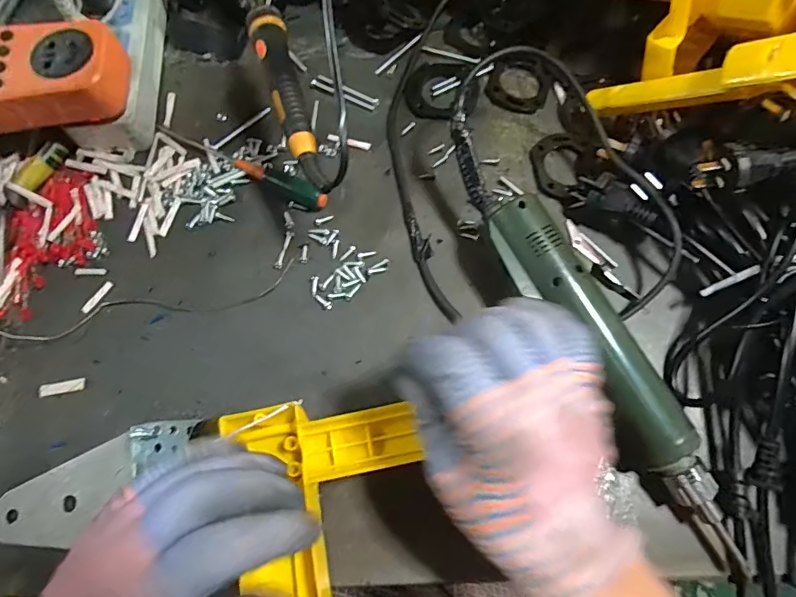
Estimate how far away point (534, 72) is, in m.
0.383
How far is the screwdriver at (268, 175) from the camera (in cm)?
35.6
